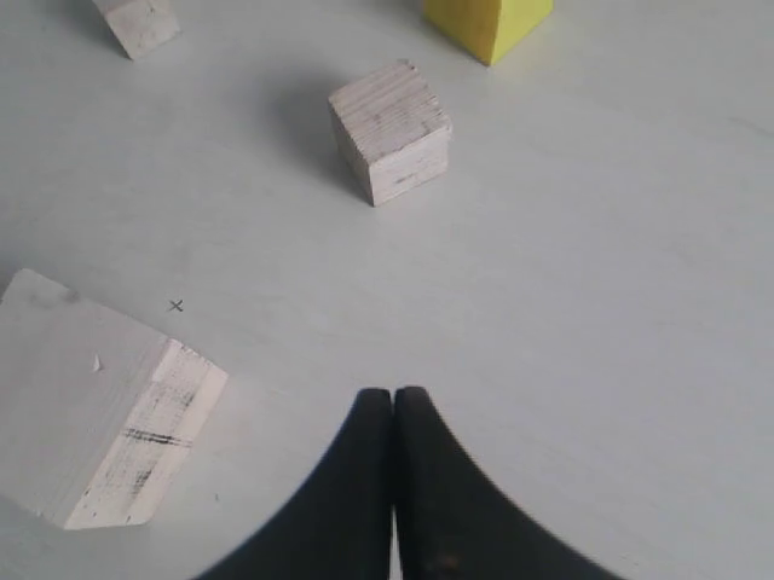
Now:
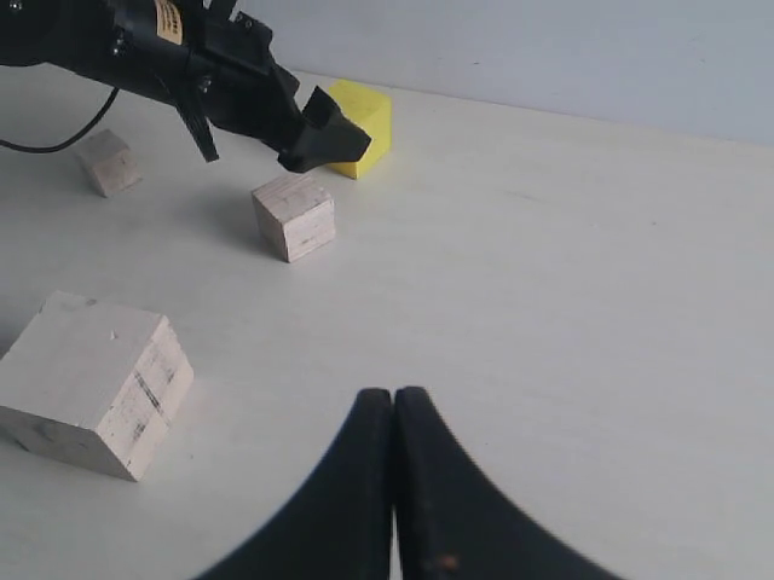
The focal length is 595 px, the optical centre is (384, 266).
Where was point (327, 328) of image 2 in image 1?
[417, 324]
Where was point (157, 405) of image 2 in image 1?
[169, 440]
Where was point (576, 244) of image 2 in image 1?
out of view
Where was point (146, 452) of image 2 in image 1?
[156, 491]
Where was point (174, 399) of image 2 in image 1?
[197, 418]
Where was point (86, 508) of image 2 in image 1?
[83, 544]
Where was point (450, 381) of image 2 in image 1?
[590, 446]
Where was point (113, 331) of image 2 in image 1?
[97, 356]
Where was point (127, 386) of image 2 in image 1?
[113, 454]
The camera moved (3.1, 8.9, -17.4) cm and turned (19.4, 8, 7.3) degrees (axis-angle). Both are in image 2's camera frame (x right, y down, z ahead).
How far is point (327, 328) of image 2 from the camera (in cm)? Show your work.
Same point in image 1: (417, 324)
Lens distortion: small
Corrected for the turn = (417, 324) rotated by (-19.4, -8, -7.3) degrees = (354, 543)
Shift in y = 543 - 328 = 215 px
Pixels from centre = 543 - 266 = 277 px
Depth = (focal length · move down - pixels from centre · move ahead) / shift = (595 · 8.9 - 277 · (-17.4)) / 215 = (5295.5 - (-4819.8)) / 215 = 10115.3 / 215 = 47.0 cm
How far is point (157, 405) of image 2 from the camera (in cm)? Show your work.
Same point in image 1: (169, 440)
Lens distortion: small
Corrected for the turn = (169, 440) rotated by (-19.4, -8, -7.3) degrees = (60, 759)
Shift in y = 759 - 405 = 354 px
Pixels from centre = 759 - 266 = 493 px
Depth = (focal length · move down - pixels from centre · move ahead) / shift = (595 · 8.9 - 493 · (-17.4)) / 354 = (5295.5 - (-8578.2)) / 354 = 13873.7 / 354 = 39.2 cm
